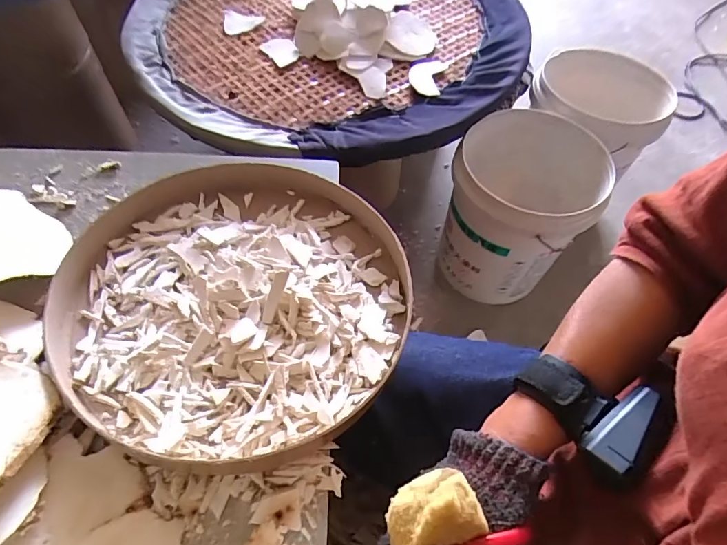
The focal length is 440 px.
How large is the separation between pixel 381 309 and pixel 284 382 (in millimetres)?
113

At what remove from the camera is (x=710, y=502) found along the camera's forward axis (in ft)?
0.650

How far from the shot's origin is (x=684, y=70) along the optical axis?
1423mm

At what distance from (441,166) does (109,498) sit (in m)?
1.046

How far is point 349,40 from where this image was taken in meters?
0.886

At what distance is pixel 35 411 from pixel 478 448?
12.21 inches

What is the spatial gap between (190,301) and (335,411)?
0.163m

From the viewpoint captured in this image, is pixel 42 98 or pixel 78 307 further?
pixel 42 98

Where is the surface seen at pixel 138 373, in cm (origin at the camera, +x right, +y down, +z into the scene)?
(-18.5, 8.3, 36.3)

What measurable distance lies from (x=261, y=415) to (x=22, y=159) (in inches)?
17.31

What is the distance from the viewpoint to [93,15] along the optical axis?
4.157 ft

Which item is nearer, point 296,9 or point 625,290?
point 625,290

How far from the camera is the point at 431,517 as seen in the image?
0.248 m

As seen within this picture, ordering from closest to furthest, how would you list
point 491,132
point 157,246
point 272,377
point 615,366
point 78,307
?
point 615,366, point 272,377, point 78,307, point 157,246, point 491,132

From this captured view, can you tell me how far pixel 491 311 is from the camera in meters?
1.027

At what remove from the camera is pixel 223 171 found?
0.478 metres

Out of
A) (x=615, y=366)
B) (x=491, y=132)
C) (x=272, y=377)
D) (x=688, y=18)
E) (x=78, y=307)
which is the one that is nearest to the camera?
(x=615, y=366)

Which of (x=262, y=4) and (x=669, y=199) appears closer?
(x=669, y=199)

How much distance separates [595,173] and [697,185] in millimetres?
658

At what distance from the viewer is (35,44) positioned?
951mm

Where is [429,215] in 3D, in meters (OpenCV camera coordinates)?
(0.190, -0.162, 1.263)

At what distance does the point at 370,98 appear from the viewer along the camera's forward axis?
85.8 cm

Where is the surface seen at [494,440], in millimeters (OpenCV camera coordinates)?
(89, 114, 299)
